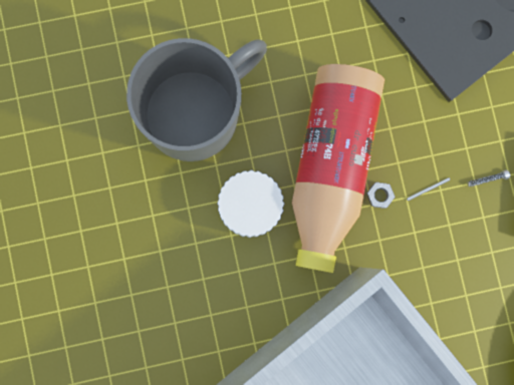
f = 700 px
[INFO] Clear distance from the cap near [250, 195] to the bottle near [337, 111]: 0.7 cm
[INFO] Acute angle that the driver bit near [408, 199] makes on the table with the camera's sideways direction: 26 deg
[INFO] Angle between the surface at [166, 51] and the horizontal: 88 deg
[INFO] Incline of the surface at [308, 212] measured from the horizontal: 45 deg
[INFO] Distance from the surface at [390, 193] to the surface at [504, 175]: 9.9 cm
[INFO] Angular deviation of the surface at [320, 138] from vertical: 52 deg
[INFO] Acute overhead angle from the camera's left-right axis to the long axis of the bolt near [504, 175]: 15 deg
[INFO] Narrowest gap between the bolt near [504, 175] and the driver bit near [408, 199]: 1.4 cm
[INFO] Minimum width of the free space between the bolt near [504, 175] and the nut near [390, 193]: 6.5 cm
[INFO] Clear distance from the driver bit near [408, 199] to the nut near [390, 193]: 1.2 cm
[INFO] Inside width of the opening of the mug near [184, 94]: 7.8 cm
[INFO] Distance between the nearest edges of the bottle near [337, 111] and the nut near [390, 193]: 1.1 cm
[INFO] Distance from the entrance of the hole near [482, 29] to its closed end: 0.6 cm
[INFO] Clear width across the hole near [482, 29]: 1.8 cm
